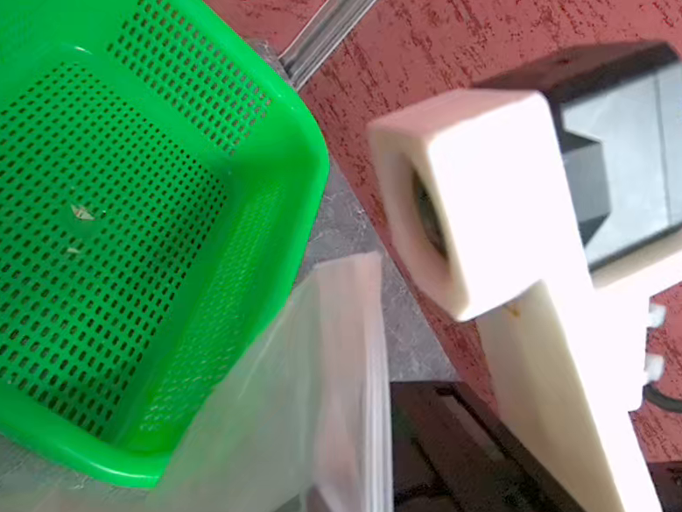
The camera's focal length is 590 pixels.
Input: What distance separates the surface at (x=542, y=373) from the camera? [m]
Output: approx. 0.106 metres
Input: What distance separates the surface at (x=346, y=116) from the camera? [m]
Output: approx. 0.810 metres
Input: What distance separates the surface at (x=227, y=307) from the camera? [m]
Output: approx. 0.443 metres
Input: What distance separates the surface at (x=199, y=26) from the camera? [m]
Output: approx. 0.529 metres
